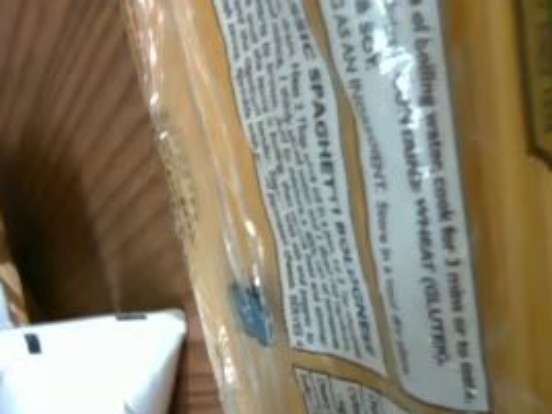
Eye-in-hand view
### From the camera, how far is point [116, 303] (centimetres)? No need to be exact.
about 23 cm

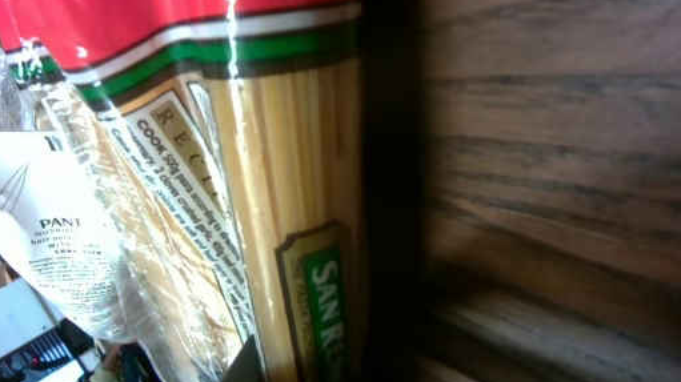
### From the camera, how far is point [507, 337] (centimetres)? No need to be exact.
about 7 cm

